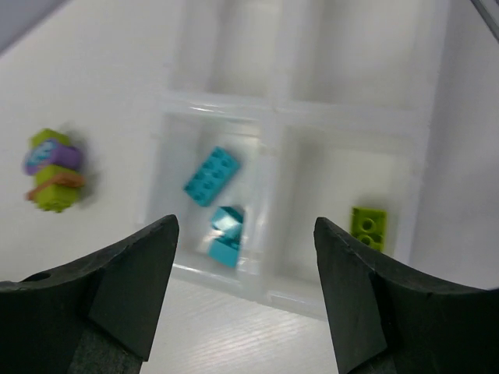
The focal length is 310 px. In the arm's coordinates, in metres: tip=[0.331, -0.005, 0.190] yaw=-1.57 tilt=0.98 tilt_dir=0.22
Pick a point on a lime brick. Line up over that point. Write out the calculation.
Lime brick: at (368, 227)
Where the gripper would land: (306, 214)
Offset right in the image ≈ 0.061 m
Offset up in the image ≈ -0.012 m
Image right, in the arm's axes = (cos(yaw), sin(yaw)) = (cos(-1.57), sin(-1.57)) = (0.001, -1.000)
Image up, in the arm's axes = (-sin(yaw), cos(yaw)) = (1.000, 0.001)
Move = offset right × image right + offset up × image up = 0.061 × (0.001, -1.000) + (-0.012) × (1.000, 0.001) = (-0.012, -0.061) m
Target = tip + move = (0.331, -0.005) + (-0.012, -0.061) = (0.319, -0.066) m
Distance to move = √((-0.012)² + (-0.061)²) = 0.062 m
Lined up before moving (within 0.02 m)? 0.062 ≥ 0.02, so no
